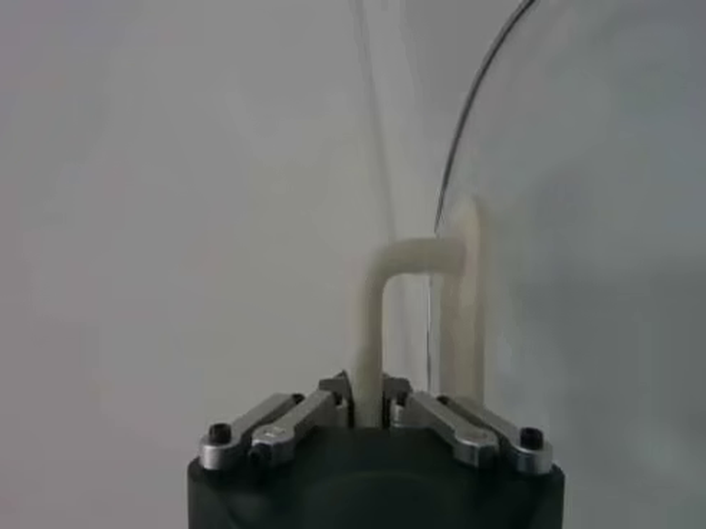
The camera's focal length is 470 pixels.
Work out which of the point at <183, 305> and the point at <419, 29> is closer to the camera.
the point at <419, 29>
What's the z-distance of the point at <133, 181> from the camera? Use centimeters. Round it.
~53 cm
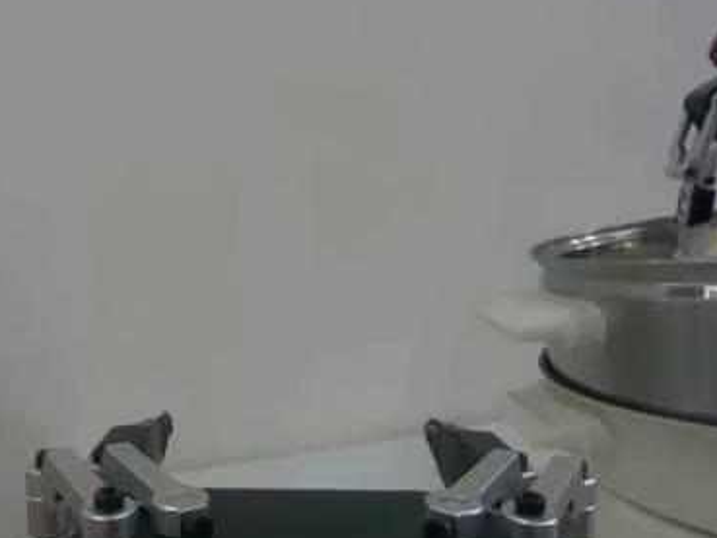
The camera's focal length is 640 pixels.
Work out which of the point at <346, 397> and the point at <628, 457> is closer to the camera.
the point at <628, 457>
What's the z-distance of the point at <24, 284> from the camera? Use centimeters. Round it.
~66 cm
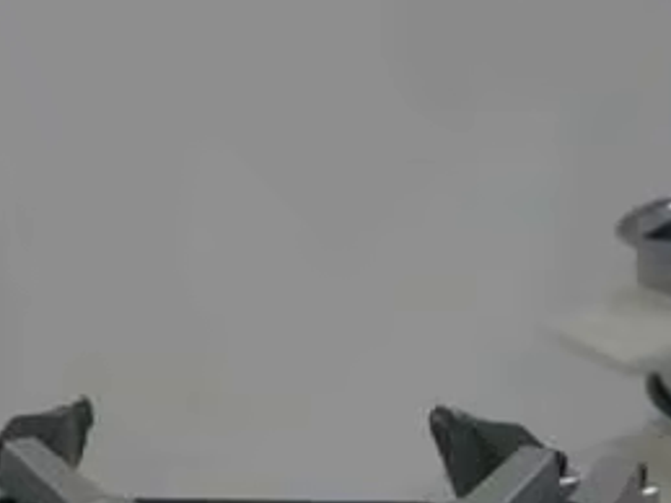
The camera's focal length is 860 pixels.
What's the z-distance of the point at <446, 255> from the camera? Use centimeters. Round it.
~68 cm
